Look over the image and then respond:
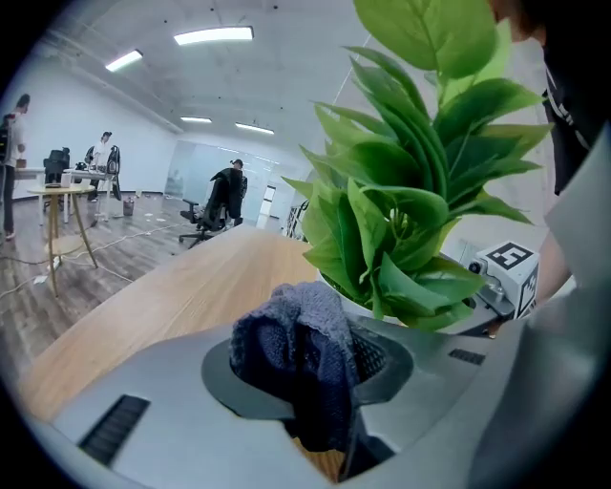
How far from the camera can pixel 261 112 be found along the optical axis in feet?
11.097

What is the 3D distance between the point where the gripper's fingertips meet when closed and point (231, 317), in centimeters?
14.2

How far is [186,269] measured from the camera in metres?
0.227

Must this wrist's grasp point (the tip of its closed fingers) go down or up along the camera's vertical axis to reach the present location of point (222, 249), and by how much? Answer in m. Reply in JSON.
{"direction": "up", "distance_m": 0.038}

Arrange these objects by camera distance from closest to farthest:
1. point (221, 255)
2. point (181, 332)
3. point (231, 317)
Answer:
point (181, 332) → point (231, 317) → point (221, 255)

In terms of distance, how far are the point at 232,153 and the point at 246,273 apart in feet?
18.860

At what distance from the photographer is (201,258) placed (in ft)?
0.936

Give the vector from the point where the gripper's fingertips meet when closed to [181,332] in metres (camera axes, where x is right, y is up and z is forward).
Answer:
(-0.152, -0.050, 0.011)

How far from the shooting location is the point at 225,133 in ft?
12.648

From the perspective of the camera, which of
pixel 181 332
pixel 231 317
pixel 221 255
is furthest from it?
pixel 221 255

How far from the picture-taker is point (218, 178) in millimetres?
1449

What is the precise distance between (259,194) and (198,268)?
5325 mm

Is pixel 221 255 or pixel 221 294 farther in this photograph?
pixel 221 255

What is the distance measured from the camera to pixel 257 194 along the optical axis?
4981 mm

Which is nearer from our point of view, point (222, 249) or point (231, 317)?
point (231, 317)

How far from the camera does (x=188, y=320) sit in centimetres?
14.1

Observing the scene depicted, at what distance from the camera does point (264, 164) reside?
472.8 cm

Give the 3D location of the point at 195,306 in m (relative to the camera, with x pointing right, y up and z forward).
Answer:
(-0.157, -0.088, 0.167)

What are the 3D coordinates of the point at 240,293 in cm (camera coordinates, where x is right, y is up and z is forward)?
(-11.6, -8.7, 23.5)

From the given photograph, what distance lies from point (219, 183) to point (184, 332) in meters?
1.782

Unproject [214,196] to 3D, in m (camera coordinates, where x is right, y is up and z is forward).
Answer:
(-1.089, 0.573, 1.508)

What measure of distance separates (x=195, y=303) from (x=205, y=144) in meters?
6.424

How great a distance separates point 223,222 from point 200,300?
2002 millimetres

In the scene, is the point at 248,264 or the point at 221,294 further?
the point at 248,264

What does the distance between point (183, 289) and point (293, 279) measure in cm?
23.8

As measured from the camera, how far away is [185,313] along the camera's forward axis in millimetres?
147
